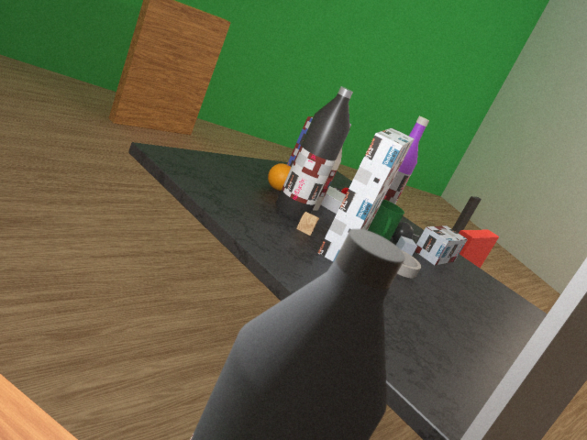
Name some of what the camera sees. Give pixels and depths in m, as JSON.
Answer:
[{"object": "bottle", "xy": [315, 156], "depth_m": 1.196}, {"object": "ball", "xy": [403, 231], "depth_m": 1.360}, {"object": "block", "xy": [307, 223], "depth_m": 1.179}, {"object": "box", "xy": [367, 188], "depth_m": 1.048}]

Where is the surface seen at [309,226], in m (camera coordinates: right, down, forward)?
(0.036, 0.015, 1.181)

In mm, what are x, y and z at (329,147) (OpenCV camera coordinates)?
(81, -162, 1189)

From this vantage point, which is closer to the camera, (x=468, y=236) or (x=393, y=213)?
(x=393, y=213)

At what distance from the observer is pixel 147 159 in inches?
47.88

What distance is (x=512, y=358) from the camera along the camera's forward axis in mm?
1037

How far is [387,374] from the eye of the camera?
2.646 ft

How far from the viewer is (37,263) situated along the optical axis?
1954 mm

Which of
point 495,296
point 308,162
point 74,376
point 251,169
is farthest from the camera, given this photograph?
point 74,376

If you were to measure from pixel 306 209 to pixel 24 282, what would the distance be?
1.14 m

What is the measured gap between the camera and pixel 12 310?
1691mm

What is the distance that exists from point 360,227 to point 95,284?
127.9 centimetres

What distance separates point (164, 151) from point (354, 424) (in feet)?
3.68

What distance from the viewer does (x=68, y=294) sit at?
186.9cm

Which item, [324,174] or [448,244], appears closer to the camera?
[324,174]

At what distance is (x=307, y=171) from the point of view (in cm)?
120.9

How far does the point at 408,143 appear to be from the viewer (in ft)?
3.62

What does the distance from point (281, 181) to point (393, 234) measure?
0.32 metres
